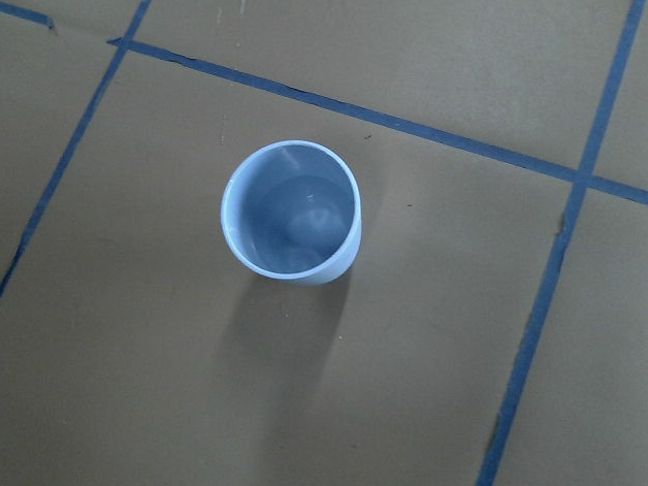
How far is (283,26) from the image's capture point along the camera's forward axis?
1.341 feet

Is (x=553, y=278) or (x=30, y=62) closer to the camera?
(x=553, y=278)

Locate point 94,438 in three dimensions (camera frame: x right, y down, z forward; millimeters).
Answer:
(-172, 146, 356)

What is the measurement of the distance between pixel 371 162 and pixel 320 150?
11.1 cm

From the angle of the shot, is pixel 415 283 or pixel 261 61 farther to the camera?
pixel 261 61

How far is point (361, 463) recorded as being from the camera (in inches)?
12.81

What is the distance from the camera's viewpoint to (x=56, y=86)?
0.430m

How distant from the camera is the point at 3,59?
1.461 feet

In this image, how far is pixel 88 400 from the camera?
1.191 feet

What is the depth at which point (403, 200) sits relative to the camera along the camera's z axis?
360 millimetres

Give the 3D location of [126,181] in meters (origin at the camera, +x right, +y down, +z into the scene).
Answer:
(-0.165, -0.052, 0.398)

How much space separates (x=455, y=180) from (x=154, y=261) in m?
0.243

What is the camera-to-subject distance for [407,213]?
358mm

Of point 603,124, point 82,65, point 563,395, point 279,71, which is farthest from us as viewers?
point 82,65

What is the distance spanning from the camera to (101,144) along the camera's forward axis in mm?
410

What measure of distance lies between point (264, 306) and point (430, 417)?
0.141 meters

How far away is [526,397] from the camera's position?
31.9 cm

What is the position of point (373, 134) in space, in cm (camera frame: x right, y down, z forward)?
(3.9, -8.5, 37.6)

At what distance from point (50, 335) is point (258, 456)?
0.193 metres

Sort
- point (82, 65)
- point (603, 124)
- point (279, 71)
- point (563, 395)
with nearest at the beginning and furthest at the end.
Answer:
1. point (563, 395)
2. point (603, 124)
3. point (279, 71)
4. point (82, 65)

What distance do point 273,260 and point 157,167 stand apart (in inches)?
5.62

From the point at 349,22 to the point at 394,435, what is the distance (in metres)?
0.327

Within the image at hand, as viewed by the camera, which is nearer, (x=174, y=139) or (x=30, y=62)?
(x=174, y=139)
